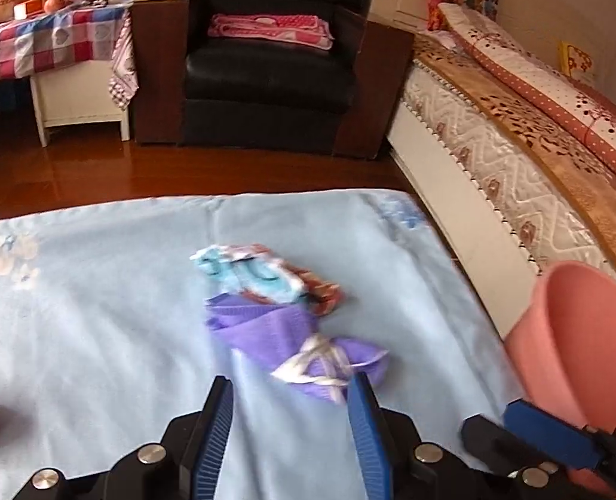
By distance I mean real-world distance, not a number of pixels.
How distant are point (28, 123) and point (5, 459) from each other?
5.733 feet

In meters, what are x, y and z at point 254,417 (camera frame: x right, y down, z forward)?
(-0.027, 0.085, 0.171)

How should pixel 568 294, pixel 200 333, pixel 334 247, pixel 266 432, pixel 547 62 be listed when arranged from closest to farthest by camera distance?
pixel 266 432
pixel 200 333
pixel 334 247
pixel 568 294
pixel 547 62

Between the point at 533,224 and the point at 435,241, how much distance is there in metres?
0.55

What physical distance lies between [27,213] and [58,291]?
3.329 feet

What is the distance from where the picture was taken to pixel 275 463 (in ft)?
0.51

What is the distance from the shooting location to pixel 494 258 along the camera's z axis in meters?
0.81

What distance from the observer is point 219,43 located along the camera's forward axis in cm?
109.4

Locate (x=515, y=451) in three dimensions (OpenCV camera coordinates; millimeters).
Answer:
(85, 77, 113)

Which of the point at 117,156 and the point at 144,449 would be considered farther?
the point at 117,156

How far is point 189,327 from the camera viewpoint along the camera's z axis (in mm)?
200

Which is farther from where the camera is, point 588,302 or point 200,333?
point 588,302

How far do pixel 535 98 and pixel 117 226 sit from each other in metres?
1.15

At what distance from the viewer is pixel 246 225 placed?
25.5 cm

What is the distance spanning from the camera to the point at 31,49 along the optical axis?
0.82m

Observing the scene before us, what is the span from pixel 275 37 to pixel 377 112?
0.47 meters

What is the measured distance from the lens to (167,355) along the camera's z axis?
0.605ft

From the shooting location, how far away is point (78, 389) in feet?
0.51

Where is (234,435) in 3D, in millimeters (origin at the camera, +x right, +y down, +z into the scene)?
(-36, 91, 162)

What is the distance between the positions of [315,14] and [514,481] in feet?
5.45

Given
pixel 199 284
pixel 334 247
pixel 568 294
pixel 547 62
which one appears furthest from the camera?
pixel 547 62

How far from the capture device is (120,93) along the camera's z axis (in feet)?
3.31

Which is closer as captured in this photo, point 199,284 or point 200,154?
point 199,284
